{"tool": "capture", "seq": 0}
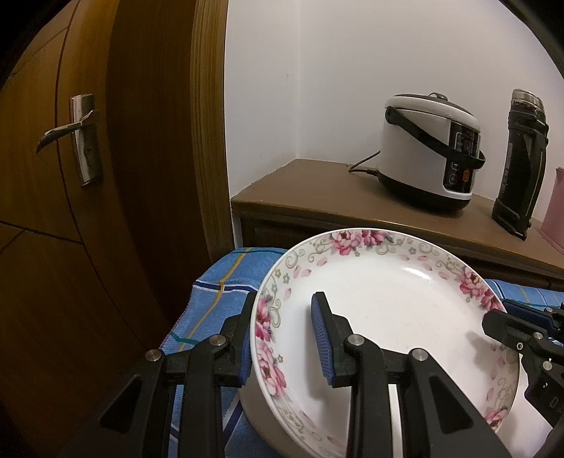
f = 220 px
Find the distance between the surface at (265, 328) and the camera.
Maybe 9.8 cm.
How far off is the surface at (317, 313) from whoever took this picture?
Its depth is about 10.1 cm.
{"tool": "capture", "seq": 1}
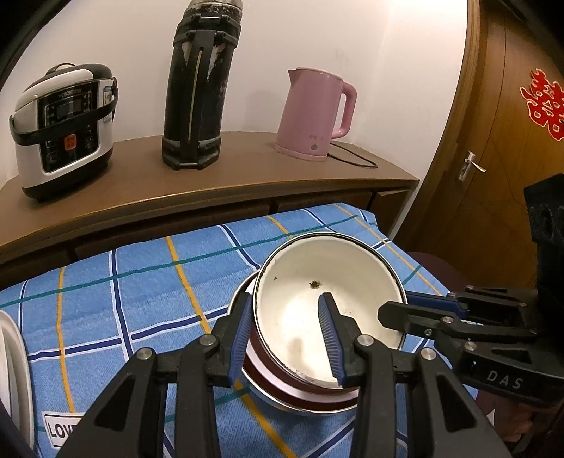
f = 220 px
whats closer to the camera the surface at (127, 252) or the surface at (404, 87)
The surface at (127, 252) is the nearer one.
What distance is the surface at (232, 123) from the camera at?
Close to 61.8 cm.
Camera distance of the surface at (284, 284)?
Its depth is about 16.9 cm.
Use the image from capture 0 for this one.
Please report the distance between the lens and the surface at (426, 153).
It's about 26.8 cm away.
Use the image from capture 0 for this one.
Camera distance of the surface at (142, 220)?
It's roughly 31.4 cm from the lens.
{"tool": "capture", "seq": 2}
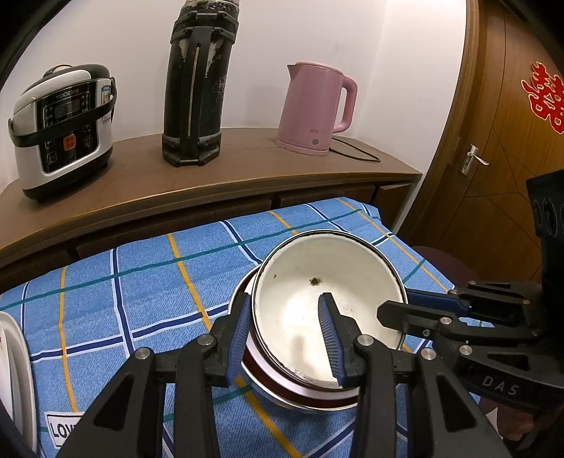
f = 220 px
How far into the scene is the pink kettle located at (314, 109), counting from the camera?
43.4 cm or so.
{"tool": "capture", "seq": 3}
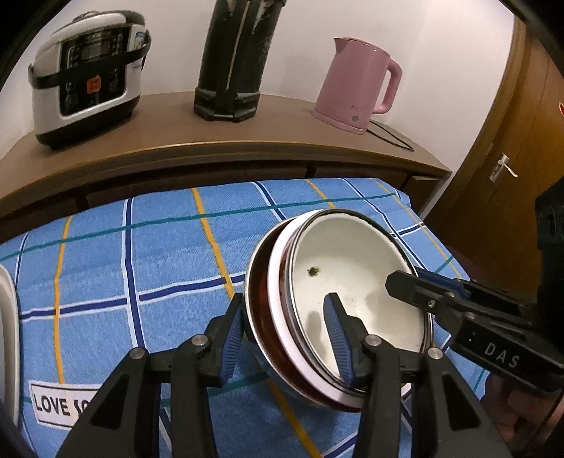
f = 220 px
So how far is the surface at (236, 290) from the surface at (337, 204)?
Around 18.2 cm.
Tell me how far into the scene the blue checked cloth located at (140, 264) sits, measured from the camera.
It's roughly 15.1 cm from the lens.
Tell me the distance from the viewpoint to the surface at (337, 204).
Looks like 28.1 cm.
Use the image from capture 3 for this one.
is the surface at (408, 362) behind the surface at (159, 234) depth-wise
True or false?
False
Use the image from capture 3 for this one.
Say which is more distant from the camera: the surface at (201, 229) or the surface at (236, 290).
It would be the surface at (201, 229).
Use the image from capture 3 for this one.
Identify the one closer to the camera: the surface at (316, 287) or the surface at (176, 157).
That's the surface at (316, 287).
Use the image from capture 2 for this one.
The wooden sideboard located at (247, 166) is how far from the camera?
36.2 cm or so.
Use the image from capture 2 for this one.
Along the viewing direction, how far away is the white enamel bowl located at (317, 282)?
It's about 17.9 cm away.
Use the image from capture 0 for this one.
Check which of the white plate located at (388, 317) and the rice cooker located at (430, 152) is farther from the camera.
The rice cooker is deeper.
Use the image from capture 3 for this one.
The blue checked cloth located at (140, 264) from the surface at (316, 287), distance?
About 14.2 cm.
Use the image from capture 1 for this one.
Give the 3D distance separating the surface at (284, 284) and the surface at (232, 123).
My estimate is 63.9 cm.
